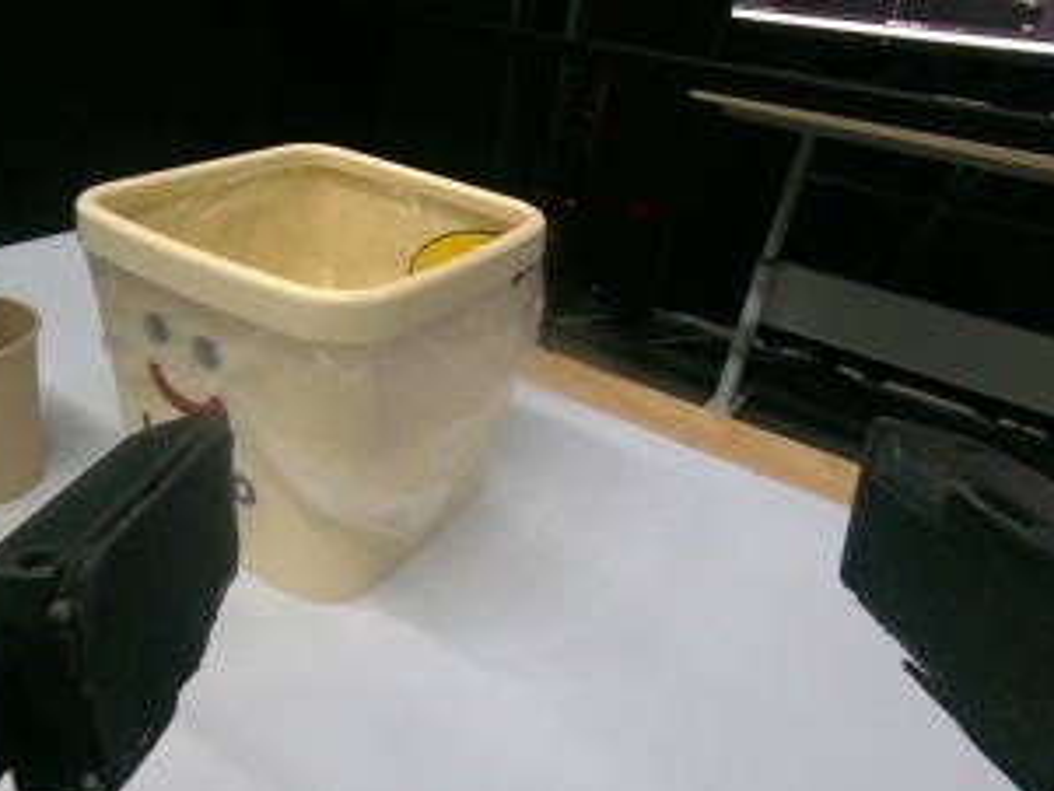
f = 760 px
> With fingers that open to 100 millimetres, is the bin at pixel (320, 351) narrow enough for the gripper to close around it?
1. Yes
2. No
2
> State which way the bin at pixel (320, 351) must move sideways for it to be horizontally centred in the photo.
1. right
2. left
1
